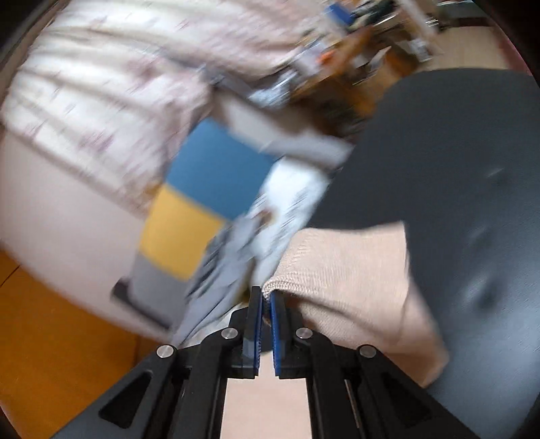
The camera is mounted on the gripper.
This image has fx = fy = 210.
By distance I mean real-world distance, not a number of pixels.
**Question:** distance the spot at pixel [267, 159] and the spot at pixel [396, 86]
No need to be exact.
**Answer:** Approx. 65cm

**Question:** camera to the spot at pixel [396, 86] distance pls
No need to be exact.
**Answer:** Approx. 28cm

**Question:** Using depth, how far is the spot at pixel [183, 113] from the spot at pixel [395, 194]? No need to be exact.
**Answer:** Approx. 100cm

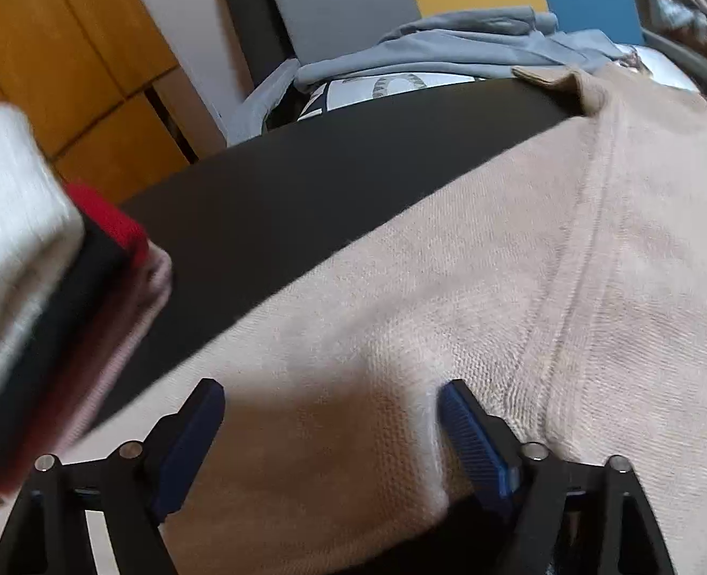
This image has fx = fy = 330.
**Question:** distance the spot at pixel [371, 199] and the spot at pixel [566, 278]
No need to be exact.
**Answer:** Approx. 13cm

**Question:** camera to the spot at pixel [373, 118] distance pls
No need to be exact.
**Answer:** Approx. 29cm

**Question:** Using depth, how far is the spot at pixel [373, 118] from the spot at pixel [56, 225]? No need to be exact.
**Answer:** Approx. 28cm

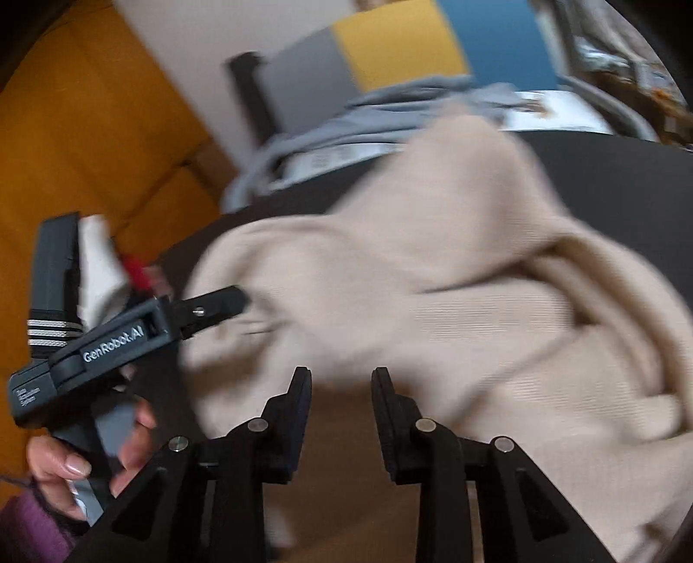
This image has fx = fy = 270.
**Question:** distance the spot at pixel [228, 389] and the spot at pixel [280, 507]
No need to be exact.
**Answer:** Approx. 13cm

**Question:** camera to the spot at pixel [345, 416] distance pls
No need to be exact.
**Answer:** Approx. 18cm

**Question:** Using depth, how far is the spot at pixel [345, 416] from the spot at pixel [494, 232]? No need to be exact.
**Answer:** Approx. 17cm

